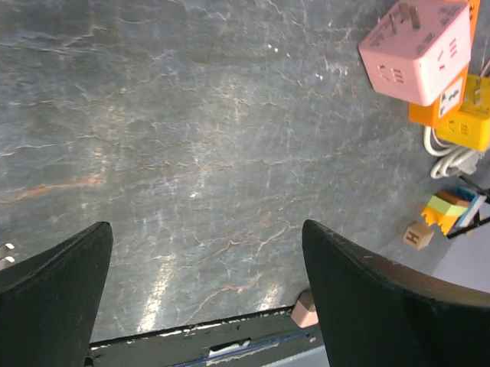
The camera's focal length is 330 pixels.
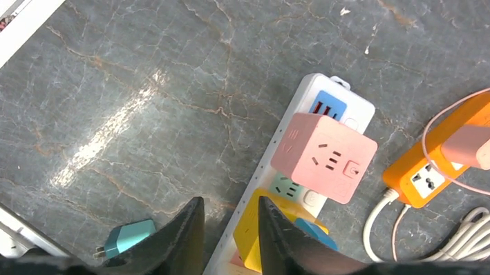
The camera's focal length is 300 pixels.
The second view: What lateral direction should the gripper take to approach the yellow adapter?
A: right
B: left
A: right
